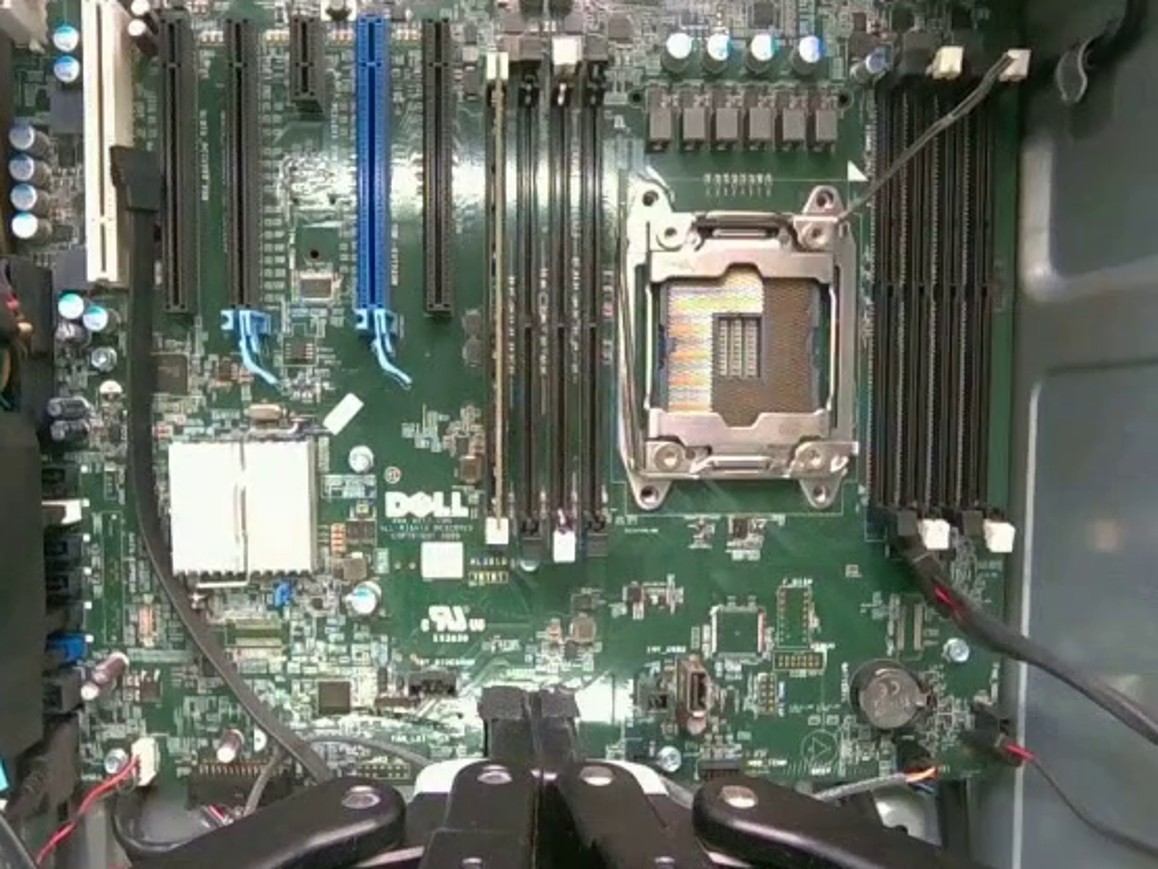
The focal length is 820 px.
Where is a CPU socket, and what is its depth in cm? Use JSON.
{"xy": [738, 301], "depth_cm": 26.1}
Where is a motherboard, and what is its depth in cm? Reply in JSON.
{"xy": [567, 380], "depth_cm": 26.2}
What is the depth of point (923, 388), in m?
0.26
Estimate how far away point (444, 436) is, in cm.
26.5
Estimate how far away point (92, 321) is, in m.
0.26
